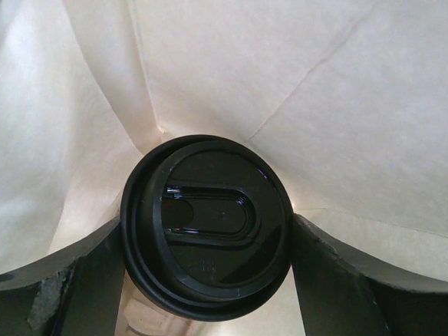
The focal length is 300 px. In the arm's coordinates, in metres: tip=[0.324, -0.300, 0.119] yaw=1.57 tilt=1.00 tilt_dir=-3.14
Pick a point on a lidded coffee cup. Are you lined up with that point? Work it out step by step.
Lidded coffee cup: at (207, 222)
Going straight down, the gripper lands at: (209, 219)
Gap right in the picture ≈ 0.000 m
Gap up in the picture ≈ -0.002 m
Picture right, in the arm's axes = (cos(yaw), sin(yaw)) = (cos(1.57), sin(1.57)) = (0.001, 1.000)
Picture up, in the arm's axes = (-sin(yaw), cos(yaw)) = (-1.000, 0.001)
Move = gap right × picture right + gap up × picture up = 0.000 × (0.001, 1.000) + (-0.002) × (-1.000, 0.001) = (0.002, 0.000) m
New position = tip + move = (0.324, -0.300) + (0.002, 0.000) = (0.326, -0.300) m
Distance to move = √(0.002² + 0.000²) = 0.002 m
Lined up (within 0.02 m)? 0.002 < 0.02, so yes
